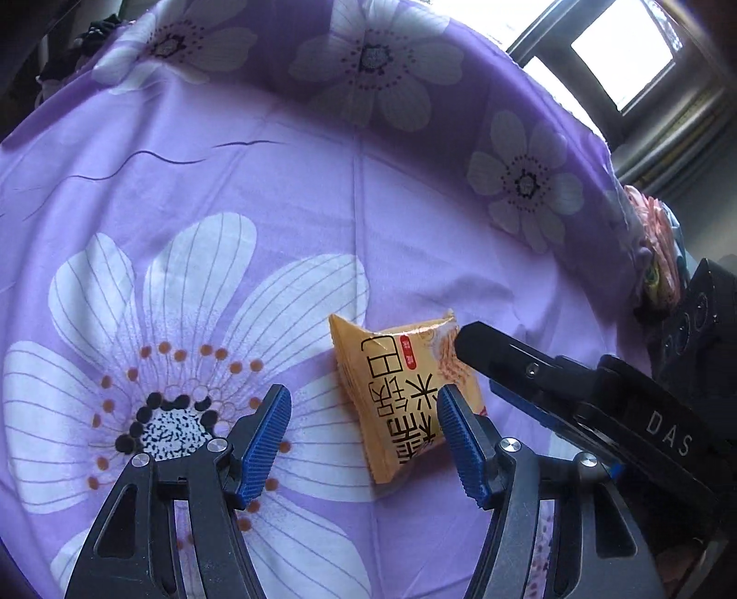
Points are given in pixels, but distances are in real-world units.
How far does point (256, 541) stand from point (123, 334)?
10.9 centimetres

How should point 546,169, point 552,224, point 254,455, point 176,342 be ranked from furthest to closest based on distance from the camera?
point 552,224 > point 546,169 > point 176,342 > point 254,455

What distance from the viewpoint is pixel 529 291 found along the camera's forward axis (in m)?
0.270

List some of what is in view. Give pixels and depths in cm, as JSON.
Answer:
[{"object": "purple flowered cloth", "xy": [322, 193], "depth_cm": 19.6}, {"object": "orange snack packet", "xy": [405, 396], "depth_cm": 12.0}]

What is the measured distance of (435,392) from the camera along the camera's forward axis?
5.03 inches

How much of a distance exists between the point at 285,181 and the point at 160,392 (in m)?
0.162

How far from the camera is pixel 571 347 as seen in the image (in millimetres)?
276

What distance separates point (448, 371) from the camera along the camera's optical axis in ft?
0.453

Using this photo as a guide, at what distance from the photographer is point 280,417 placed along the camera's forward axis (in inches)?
4.11

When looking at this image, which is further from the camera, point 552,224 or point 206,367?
point 552,224

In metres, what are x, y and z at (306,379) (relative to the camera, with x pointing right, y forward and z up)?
(-0.029, 0.134, -0.031)

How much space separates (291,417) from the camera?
12.2 cm

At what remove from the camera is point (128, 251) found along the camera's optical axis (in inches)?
4.25

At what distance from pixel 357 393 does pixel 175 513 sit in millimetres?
102

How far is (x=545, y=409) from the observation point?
0.076m

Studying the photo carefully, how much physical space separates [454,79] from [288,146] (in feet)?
0.863

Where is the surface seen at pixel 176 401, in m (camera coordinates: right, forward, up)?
(-0.082, 0.100, -0.037)
